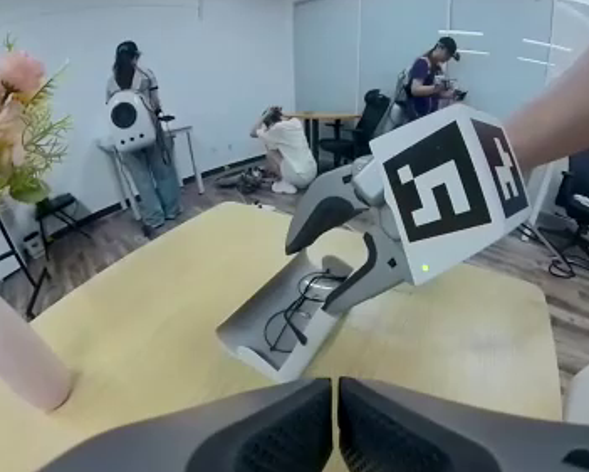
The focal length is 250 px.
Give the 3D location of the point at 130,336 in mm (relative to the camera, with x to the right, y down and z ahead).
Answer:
(-195, 113, 265)

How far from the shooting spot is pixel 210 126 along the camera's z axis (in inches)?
123.73

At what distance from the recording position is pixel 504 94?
6.603 feet

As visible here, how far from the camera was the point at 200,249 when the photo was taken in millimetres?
411

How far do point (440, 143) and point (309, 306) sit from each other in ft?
0.732

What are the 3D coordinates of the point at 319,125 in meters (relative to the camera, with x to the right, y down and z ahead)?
(0.307, -1.472, 3.241)

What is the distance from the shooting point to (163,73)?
251.2cm

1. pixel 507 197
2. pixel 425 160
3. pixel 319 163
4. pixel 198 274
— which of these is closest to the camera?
pixel 507 197

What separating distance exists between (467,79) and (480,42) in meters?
0.446

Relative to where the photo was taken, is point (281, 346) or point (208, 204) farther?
point (208, 204)

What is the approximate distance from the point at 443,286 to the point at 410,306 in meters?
0.066

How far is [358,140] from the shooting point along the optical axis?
2848 mm

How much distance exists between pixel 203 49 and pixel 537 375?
375.5 cm

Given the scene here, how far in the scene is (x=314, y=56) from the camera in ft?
10.896

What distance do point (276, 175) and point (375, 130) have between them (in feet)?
4.206

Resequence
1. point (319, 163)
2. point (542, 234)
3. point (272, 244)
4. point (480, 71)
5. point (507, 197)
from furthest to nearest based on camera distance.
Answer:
point (319, 163)
point (480, 71)
point (542, 234)
point (272, 244)
point (507, 197)

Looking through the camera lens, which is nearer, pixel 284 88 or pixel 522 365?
pixel 522 365

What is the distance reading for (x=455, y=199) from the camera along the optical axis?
109 millimetres

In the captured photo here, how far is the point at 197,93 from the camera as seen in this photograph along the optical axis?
2.865 m

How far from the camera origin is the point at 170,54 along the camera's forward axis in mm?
2479

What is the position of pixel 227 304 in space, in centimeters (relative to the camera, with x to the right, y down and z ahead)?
(-8.2, 8.2, 30.1)

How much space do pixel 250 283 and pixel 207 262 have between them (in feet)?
0.293

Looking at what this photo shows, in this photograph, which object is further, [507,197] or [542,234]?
[542,234]
